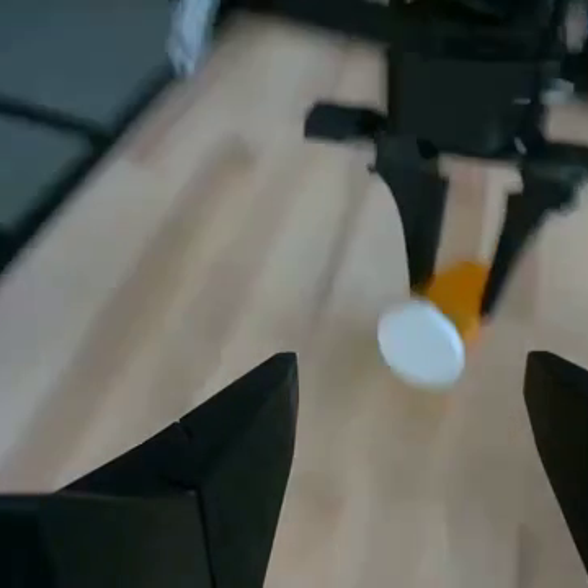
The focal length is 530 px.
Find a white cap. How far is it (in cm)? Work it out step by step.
Location: (418, 337)
Edges: (387, 311), (455, 379)
Apparent size = sqrt((455 - 387)^2 + (379 - 311)^2) = 96 px
Real size ≈ 4.9 cm
Distance = focal length * real size / apparent size = 530 * 4.9 / 96 = 27.1 cm
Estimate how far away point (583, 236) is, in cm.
39.6
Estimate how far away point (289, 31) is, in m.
0.519
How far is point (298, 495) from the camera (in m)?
0.257
